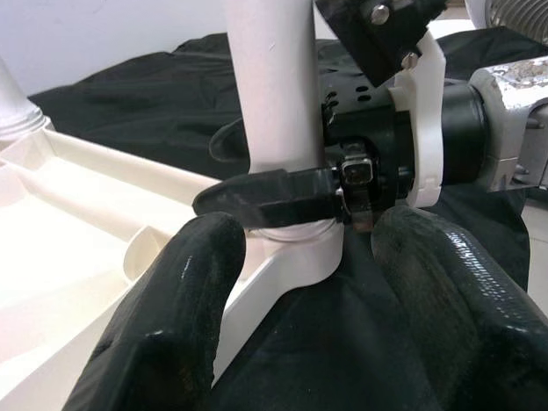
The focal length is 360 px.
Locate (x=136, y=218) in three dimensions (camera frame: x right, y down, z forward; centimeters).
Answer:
(-8.4, 0.8, 21.9)

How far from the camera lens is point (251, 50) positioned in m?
0.137

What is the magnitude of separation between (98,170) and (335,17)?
0.234 meters

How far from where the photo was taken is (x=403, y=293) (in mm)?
83

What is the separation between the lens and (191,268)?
0.225 feet

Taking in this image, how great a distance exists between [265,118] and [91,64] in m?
0.533

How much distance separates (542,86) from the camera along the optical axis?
0.131 m

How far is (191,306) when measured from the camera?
0.062 metres

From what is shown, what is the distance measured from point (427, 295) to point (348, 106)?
0.312 feet

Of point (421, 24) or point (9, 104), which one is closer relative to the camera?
point (421, 24)

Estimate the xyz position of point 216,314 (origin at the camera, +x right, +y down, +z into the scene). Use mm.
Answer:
(-12, 23, 73)

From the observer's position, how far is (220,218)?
91mm

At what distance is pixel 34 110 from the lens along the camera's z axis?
32.2 cm

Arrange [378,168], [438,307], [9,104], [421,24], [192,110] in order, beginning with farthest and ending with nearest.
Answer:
[192,110], [9,104], [378,168], [421,24], [438,307]

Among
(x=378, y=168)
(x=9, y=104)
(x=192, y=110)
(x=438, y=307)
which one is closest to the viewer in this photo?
(x=438, y=307)

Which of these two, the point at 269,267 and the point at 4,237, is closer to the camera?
the point at 269,267

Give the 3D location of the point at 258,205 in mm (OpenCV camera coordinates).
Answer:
(-6, 0, 139)

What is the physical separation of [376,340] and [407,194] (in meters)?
0.074

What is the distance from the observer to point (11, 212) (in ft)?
0.874

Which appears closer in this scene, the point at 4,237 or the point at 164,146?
the point at 4,237

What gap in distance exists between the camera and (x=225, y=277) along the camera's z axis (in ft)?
0.269

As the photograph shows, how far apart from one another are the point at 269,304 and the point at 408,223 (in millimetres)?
115
